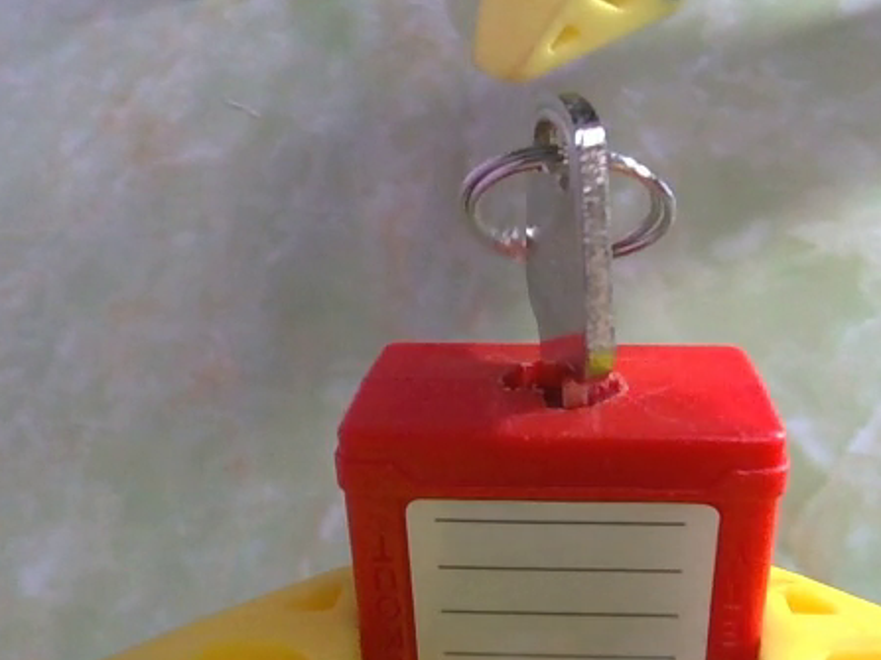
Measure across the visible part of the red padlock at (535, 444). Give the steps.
True span ≈ 3.6 cm
Opposite edges: (339, 444), (783, 444)
Span in the image = 783 - 339 = 444 px
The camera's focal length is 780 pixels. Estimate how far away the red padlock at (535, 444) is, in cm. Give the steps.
Distance = focal length × true span / span in the image = 780 × 3.6 / 444 = 6.3 cm
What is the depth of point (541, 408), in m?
0.068
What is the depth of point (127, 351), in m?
0.393
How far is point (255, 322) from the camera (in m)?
0.379
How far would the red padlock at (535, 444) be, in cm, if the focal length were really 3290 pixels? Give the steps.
Distance = focal length × true span / span in the image = 3290 × 3.6 / 444 = 26.7 cm
